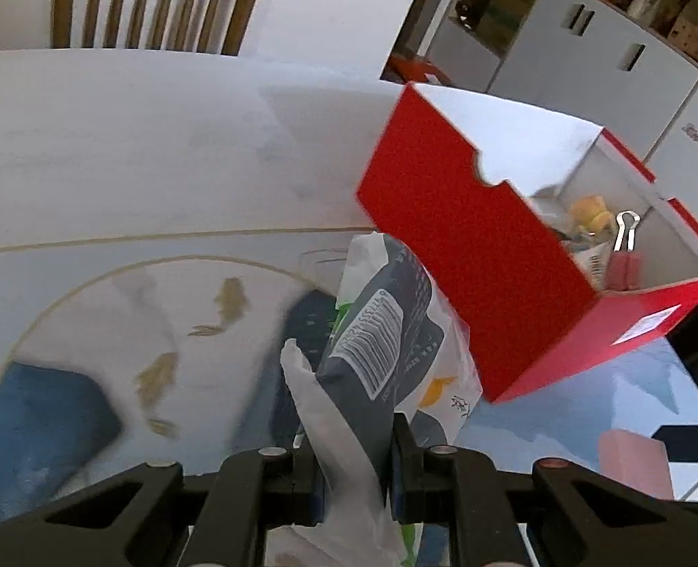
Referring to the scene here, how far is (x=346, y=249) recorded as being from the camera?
14.23 inches

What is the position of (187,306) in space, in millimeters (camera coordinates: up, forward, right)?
(-12, 281, -92)

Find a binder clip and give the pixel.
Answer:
(623,237)

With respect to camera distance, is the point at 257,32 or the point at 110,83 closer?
the point at 110,83

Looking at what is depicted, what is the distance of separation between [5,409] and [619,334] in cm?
37.1

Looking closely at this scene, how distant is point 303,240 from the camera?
1.155 feet

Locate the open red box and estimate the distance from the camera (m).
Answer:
(491,268), 0.295 m

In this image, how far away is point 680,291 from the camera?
0.982 feet

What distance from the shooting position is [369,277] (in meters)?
0.147

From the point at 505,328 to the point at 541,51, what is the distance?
2.384 metres

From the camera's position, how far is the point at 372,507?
0.116 meters

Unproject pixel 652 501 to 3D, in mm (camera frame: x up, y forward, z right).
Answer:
(-37, 71, 53)

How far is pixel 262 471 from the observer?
9.3cm

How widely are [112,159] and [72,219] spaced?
0.074 metres

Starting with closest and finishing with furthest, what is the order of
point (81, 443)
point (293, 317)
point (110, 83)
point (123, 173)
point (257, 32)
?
point (81, 443) → point (293, 317) → point (123, 173) → point (110, 83) → point (257, 32)

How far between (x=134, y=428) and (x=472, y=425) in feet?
0.624

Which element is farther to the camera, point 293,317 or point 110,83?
point 110,83

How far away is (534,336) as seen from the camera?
0.271 meters

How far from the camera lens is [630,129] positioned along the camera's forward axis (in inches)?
72.31
